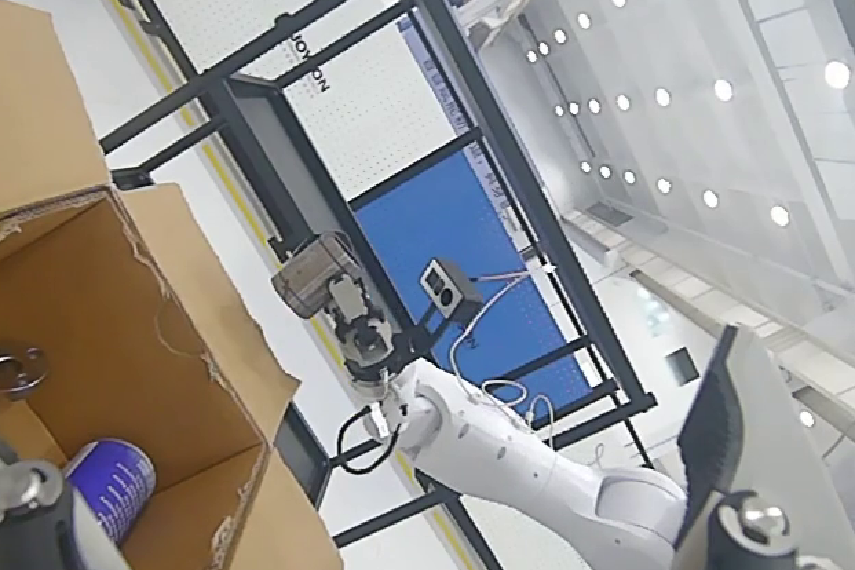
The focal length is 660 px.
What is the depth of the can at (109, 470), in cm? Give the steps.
Actual size: about 6.4 cm
Edges: (89, 443), (141, 514)
Size in pixels = sqrt((141 - 89)^2 + (514 - 443)^2) = 88 px
Distance = focal length * actual size / size in pixels = 660 * 6.4 / 88 = 48.0 cm
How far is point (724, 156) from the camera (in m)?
6.48
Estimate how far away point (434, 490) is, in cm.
112.4
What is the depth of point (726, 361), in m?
0.11
